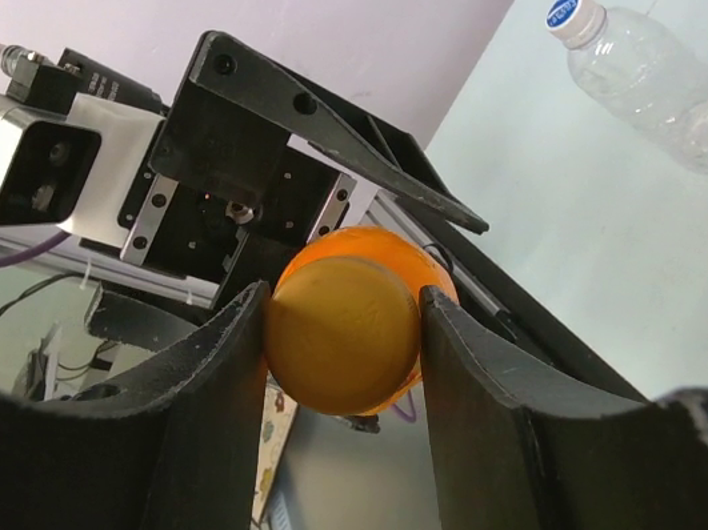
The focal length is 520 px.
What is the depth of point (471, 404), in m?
0.084
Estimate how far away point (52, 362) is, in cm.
67.9
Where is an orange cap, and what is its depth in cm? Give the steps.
Location: (342, 332)
Edges: (277, 286), (418, 351)
Span in the image = sqrt((418 - 277)**2 + (351 - 286)**2) = 155 px
Actual span ~ 3.8 cm
Depth = focal length * actual span / span in the image = 520 * 3.8 / 155 = 12.7 cm
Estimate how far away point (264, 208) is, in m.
0.237
